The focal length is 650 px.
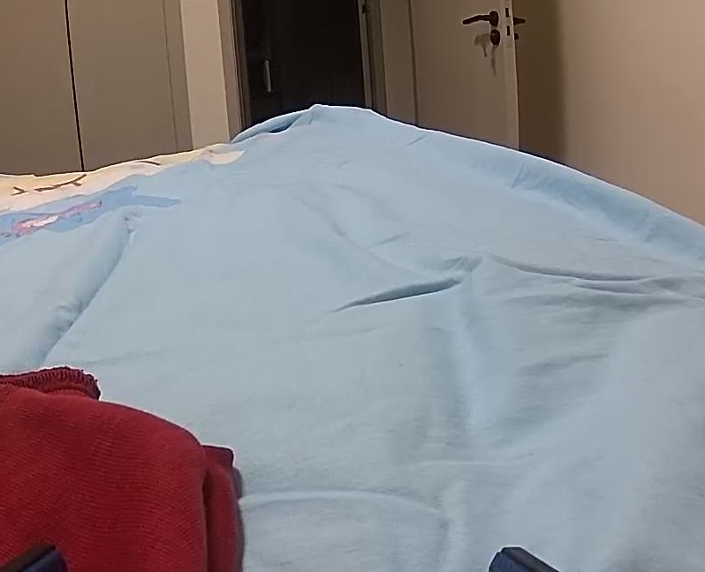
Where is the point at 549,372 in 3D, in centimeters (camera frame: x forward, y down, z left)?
(24.5, 3.1, -7.6)

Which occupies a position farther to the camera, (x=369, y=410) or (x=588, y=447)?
(x=369, y=410)

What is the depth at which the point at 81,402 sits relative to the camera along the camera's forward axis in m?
0.175

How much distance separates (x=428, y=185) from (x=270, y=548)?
1.519 feet

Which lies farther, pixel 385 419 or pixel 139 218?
pixel 139 218

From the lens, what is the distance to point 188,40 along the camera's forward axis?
2.632m

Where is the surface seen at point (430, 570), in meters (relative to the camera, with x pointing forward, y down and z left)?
(0.150, 0.069, -0.021)

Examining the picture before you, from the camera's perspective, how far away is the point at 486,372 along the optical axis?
249 mm

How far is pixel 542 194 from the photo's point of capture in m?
0.544

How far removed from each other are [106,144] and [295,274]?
2.610 m

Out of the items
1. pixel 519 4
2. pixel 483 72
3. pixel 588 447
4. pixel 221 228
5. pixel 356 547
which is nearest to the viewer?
pixel 356 547

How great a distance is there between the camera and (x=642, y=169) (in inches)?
75.44

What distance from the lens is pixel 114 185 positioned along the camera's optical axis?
38.97 inches

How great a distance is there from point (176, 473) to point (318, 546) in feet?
0.137

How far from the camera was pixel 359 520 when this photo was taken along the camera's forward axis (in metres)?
0.169

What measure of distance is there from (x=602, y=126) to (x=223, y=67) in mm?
1558

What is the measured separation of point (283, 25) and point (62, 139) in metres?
1.947

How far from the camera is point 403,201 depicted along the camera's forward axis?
0.526 m

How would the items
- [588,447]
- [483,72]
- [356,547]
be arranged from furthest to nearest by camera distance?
[483,72]
[588,447]
[356,547]

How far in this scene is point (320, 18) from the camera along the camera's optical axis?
4125 millimetres

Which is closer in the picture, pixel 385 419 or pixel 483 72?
pixel 385 419

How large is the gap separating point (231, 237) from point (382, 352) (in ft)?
0.745

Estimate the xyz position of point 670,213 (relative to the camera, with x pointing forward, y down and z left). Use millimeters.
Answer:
(426, -59, -225)
